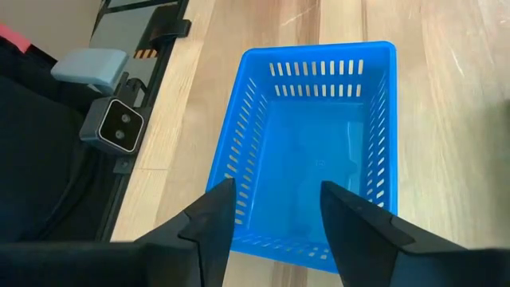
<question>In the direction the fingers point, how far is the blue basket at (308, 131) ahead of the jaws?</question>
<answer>11.9 centimetres more.</answer>
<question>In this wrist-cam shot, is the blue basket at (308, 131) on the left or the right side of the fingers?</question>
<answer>Right, no doubt.</answer>
